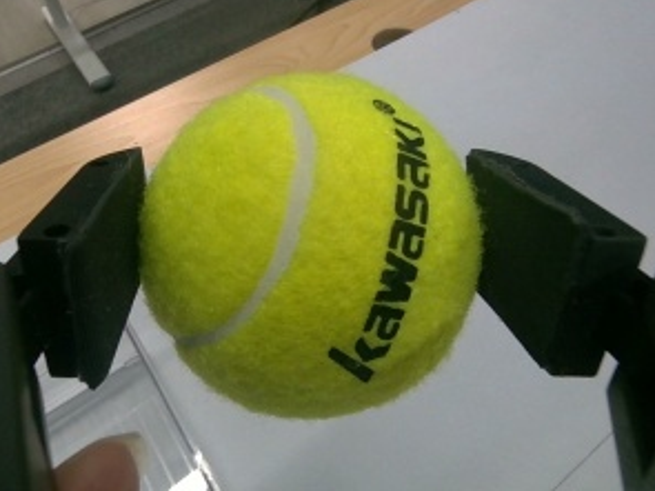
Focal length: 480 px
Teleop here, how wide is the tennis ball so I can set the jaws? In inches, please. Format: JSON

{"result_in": 2.7}

